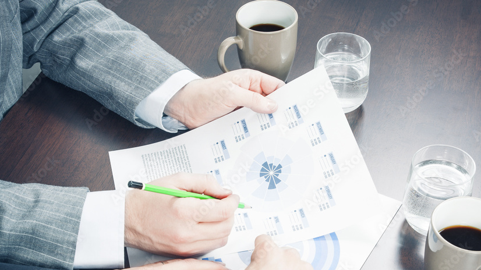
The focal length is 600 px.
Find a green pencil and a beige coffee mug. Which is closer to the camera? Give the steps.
Green pencil: at (174, 192), depth: about 62.5 cm
Beige coffee mug: at (463, 264), depth: about 54.3 cm
Comparison: 54.3 < 62.5
Closer to the camera: beige coffee mug
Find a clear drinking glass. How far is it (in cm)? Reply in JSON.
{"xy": [435, 181], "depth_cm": 65.2}
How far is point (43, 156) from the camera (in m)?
0.721
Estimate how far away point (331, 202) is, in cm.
66.2
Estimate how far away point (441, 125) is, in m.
0.737
